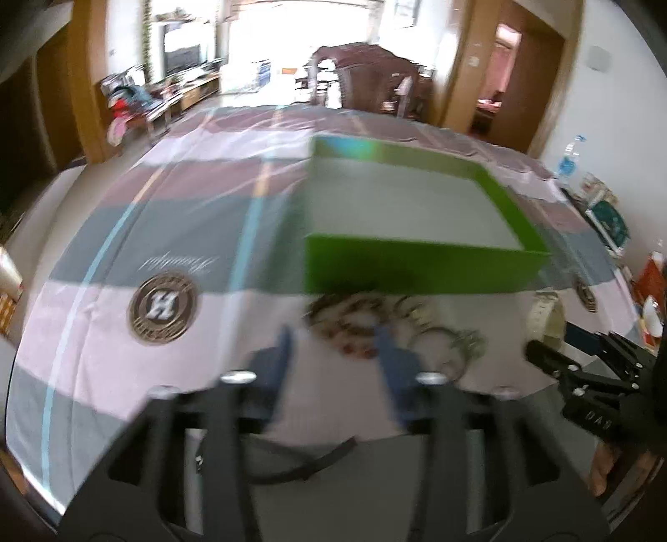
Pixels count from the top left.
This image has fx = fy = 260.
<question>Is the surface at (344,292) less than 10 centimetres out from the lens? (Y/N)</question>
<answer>N.</answer>
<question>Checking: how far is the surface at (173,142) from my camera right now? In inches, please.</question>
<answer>Approx. 16.8 inches.</answer>
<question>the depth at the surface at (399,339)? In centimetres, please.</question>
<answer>Approx. 21.5 centimetres.</answer>
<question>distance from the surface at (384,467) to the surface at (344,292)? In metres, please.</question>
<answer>Approx. 0.156 metres.</answer>
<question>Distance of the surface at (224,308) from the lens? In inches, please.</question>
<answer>Approx. 8.4 inches.</answer>
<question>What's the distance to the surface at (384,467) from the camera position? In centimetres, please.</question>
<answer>Approx. 14.1 centimetres.</answer>
